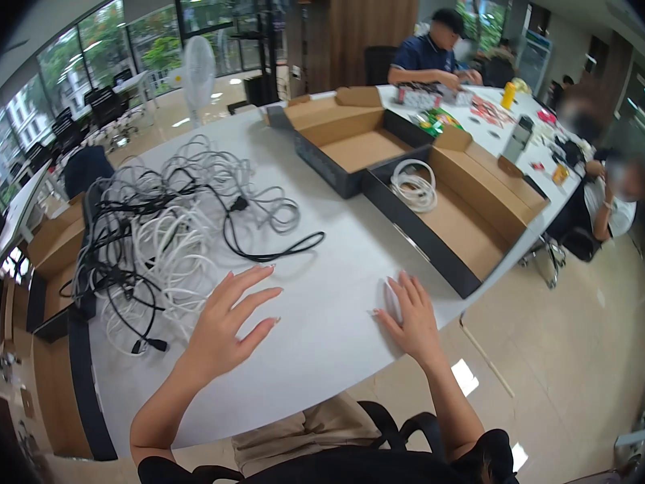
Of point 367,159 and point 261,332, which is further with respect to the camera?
point 367,159

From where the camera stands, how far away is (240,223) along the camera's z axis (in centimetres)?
52.7

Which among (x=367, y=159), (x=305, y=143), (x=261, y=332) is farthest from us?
(x=305, y=143)

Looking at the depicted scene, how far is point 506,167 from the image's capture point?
61.3 centimetres

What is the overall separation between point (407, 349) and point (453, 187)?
465mm

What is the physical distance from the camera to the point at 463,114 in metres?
0.920

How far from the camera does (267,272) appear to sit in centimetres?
27.9

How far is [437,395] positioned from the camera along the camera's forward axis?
31.0cm

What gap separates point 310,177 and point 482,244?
440 millimetres

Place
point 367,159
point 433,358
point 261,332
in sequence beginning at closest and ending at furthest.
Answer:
point 261,332 → point 433,358 → point 367,159

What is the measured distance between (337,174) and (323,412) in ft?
1.736

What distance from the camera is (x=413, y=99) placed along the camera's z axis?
2.828 feet

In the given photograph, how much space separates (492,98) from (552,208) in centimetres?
101.2

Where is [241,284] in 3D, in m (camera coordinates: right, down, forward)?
(-0.089, 0.046, 0.259)

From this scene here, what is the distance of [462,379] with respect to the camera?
291.4 cm

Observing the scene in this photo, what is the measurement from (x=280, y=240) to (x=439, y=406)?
433mm

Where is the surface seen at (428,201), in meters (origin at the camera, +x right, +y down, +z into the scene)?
(0.254, -0.097, 0.550)

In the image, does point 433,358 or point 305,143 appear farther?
point 305,143

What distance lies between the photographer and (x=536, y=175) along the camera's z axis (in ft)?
2.170

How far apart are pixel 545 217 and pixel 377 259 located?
23.54 inches

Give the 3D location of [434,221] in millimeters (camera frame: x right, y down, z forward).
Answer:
(255, -47, 521)

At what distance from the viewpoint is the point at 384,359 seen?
36.1cm
